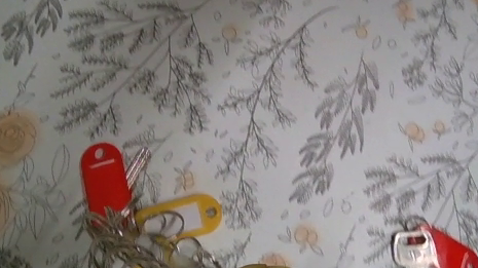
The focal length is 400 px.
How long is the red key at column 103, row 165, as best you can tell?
Around 1.5 inches
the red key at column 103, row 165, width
Around 0.9 inches
